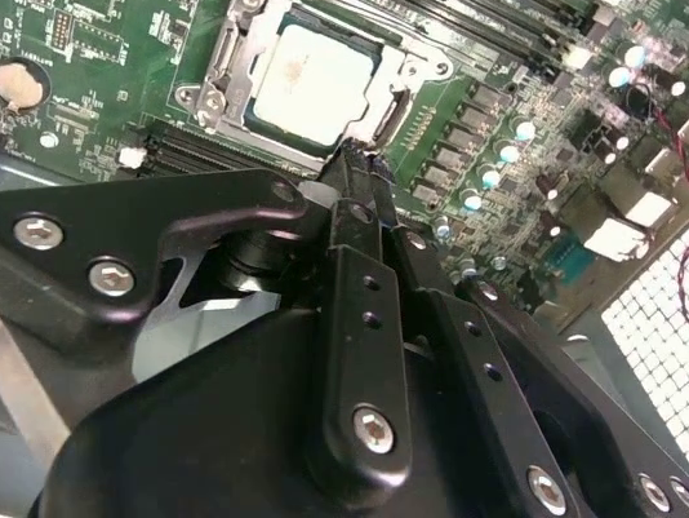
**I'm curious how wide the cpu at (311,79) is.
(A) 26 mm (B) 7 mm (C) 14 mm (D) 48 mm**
D

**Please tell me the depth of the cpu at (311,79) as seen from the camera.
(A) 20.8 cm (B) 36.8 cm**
A

